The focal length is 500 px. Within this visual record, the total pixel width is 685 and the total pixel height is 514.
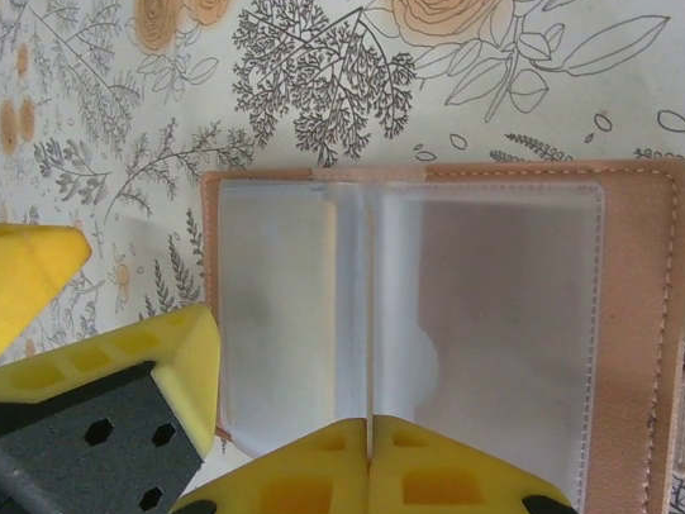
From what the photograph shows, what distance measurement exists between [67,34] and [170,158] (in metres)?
0.131

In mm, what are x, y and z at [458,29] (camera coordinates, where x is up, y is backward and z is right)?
(58, -123, 30)

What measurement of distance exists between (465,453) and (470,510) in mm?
14

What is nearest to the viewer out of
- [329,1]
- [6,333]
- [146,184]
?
[329,1]

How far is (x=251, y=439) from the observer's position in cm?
18.6

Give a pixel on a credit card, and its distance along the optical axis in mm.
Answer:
(370, 308), 147 mm

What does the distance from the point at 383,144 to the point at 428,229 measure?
2.9 cm

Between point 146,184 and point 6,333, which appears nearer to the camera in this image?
point 6,333

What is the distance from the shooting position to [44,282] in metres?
0.210

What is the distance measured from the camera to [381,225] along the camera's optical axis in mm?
142

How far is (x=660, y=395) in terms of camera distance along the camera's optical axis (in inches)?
3.87

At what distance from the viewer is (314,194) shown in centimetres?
14.8

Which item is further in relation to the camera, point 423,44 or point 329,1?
point 329,1

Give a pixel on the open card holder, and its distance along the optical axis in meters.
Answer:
[637, 333], 0.100 meters

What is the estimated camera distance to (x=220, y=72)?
191 mm

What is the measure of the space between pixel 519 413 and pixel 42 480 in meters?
0.106

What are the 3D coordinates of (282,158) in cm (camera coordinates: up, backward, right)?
(3.4, -17.1, -2.0)

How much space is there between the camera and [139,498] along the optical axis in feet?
0.400

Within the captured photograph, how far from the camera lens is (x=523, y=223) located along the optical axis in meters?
0.114
